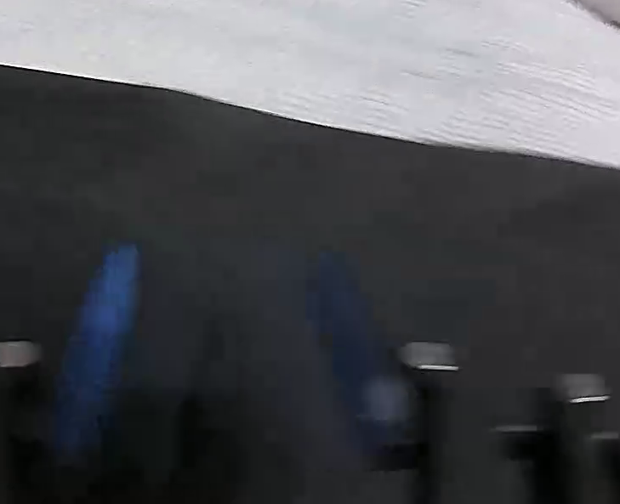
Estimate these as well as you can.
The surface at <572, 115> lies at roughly 16.5 inches from the camera.
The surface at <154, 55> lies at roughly 12.0 inches from the camera.
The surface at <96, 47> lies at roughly 11.5 inches from the camera.
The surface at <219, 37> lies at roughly 13.1 inches from the camera.
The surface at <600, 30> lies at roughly 20.4 inches from the camera.
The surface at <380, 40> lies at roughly 14.8 inches from the camera.
